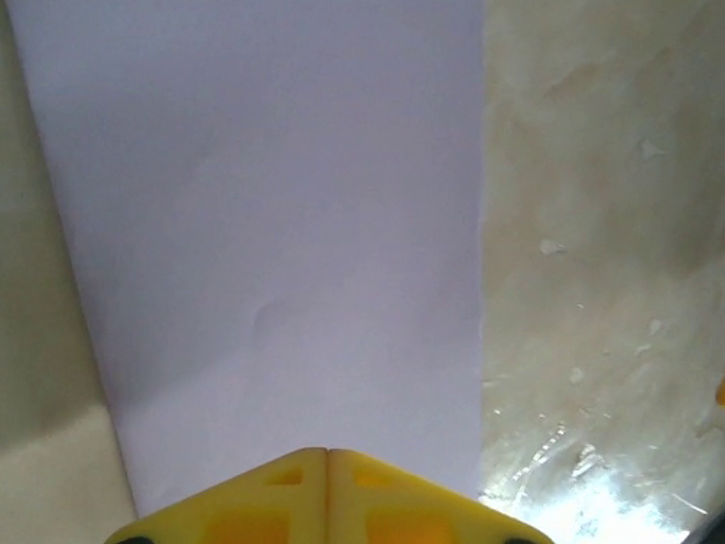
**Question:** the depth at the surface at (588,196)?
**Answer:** It's about 17.5 cm away.

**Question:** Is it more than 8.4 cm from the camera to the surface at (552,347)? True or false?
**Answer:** true

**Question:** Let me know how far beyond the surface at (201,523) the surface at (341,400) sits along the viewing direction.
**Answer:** The surface at (341,400) is 7.1 cm farther back.

